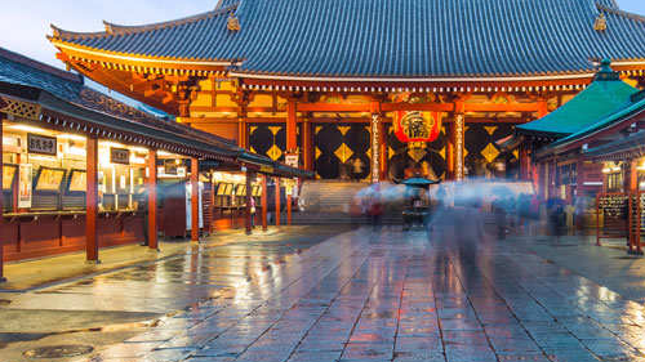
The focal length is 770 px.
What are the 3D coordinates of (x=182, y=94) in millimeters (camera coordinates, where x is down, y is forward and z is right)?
(-4074, 37038, -6451)

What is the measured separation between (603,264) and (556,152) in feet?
37.8

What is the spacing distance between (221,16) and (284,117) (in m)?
6.35

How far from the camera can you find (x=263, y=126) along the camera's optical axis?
132 ft

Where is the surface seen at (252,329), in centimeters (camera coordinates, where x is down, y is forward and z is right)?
(160, 875, -74)

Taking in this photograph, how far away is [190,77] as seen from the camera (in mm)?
35746

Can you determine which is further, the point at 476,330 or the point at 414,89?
the point at 414,89

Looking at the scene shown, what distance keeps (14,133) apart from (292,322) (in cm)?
949

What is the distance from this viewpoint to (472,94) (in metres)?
37.5

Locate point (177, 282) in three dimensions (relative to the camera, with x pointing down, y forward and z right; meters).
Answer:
(1.64, 13.21, -2.32)

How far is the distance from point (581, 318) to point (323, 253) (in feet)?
33.1

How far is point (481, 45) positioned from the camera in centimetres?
3778

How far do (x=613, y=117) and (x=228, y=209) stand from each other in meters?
14.7

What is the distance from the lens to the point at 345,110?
128ft

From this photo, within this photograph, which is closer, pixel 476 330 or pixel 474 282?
pixel 476 330

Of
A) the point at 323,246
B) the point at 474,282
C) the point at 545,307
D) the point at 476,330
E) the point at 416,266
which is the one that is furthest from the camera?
the point at 323,246

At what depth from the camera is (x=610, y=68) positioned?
99.9ft

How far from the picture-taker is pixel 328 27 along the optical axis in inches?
1600

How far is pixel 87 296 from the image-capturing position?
454 inches

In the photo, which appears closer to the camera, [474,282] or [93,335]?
[93,335]

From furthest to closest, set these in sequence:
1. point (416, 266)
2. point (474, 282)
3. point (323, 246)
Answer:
point (323, 246) > point (416, 266) > point (474, 282)

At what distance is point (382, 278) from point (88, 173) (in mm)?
6805

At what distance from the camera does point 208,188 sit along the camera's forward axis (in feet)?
83.9
